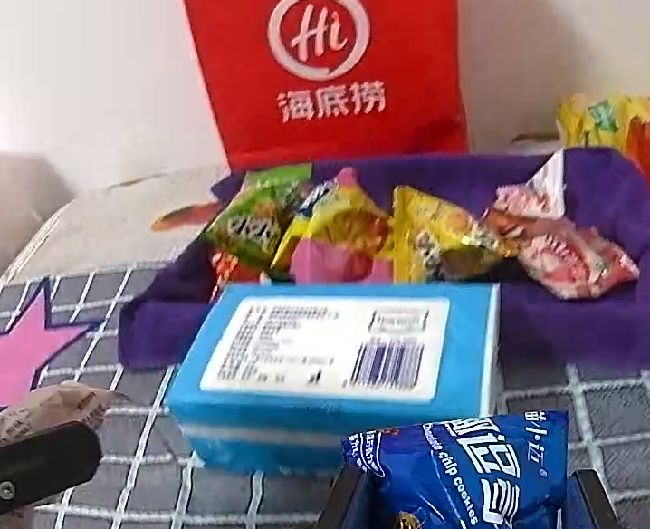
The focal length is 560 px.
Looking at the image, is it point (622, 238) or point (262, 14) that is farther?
point (262, 14)

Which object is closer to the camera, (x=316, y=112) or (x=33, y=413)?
(x=33, y=413)

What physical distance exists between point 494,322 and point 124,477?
22.8 centimetres

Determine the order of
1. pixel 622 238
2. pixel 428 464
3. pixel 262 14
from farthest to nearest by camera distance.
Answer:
pixel 262 14 > pixel 622 238 > pixel 428 464

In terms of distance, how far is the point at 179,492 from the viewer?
280 mm

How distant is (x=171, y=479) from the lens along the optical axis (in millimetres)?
289

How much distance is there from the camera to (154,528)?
0.264 metres

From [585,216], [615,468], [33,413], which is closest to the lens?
[33,413]

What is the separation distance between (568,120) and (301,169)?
11.11 inches

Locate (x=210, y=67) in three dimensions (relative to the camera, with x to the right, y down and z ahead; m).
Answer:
(-0.111, -0.178, 0.481)

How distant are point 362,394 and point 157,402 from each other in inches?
6.69

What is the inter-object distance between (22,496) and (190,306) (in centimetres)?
23.1

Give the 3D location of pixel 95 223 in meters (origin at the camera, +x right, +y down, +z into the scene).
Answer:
(-0.270, -0.054, 0.610)

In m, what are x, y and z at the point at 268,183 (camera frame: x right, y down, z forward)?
(-0.040, -0.056, 0.383)

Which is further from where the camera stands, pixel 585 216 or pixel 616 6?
pixel 616 6

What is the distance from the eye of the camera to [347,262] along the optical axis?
14.48 inches

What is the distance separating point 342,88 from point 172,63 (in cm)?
24.8

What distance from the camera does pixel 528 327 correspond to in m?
0.288

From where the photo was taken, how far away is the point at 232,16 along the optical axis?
0.447 m

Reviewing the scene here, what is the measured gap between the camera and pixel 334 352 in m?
0.258

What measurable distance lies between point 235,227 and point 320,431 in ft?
0.573

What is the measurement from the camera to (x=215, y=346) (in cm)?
28.3

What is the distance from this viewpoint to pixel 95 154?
2.233 ft
